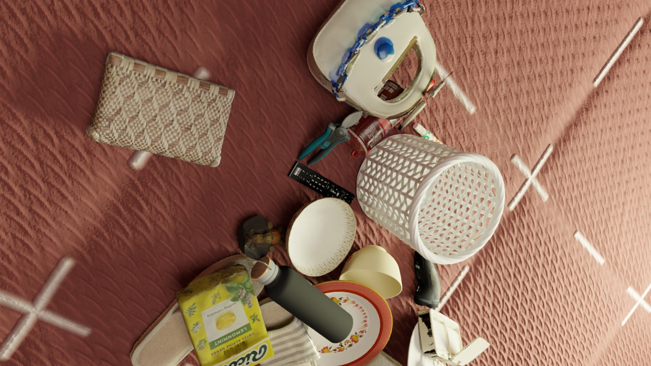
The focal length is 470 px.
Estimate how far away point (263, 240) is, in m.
0.764
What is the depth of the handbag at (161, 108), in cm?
67.3
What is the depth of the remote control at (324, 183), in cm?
83.6
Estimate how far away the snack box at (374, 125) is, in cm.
80.6
